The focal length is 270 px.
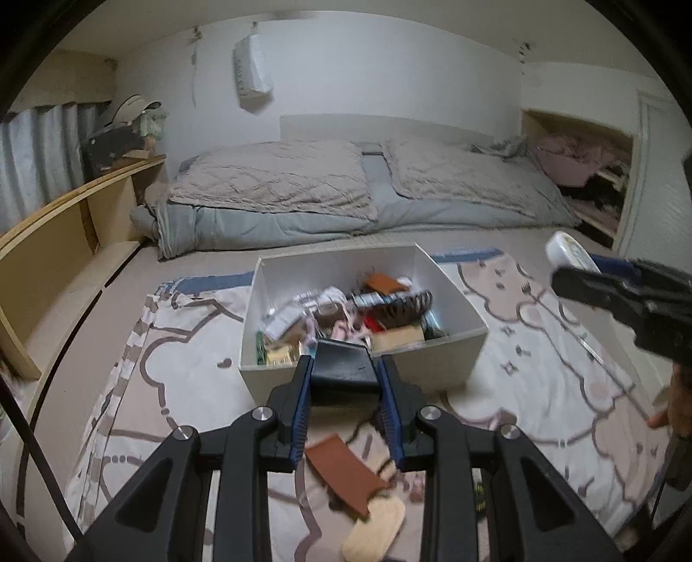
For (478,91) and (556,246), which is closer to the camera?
(556,246)

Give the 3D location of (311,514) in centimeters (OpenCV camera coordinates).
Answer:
(-3.5, 24.0, 21.7)

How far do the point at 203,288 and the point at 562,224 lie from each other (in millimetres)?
1543

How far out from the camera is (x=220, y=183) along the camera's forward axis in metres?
0.733

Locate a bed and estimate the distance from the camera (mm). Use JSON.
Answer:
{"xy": [346, 202], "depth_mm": 837}

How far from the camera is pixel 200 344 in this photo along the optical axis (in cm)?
43.1

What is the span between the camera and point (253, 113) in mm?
924

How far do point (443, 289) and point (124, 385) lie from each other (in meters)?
0.558

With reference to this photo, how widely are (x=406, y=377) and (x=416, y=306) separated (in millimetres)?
122

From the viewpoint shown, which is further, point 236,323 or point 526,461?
point 236,323

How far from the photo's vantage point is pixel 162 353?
1.280 ft

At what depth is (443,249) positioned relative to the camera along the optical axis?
776mm

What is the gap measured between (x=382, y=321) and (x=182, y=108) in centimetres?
125.7

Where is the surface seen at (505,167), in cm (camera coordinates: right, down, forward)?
(81.1, -63.8, 102.9)

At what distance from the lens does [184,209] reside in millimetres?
682

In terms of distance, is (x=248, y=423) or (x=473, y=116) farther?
(x=473, y=116)

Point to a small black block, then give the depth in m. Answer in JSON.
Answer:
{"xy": [343, 368], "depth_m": 0.111}

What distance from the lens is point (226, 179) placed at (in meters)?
0.745

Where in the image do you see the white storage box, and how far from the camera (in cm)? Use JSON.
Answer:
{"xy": [450, 368], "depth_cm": 32.5}

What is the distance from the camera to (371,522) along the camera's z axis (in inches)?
7.73

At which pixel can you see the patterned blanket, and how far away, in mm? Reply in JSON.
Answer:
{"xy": [540, 371], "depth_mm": 360}
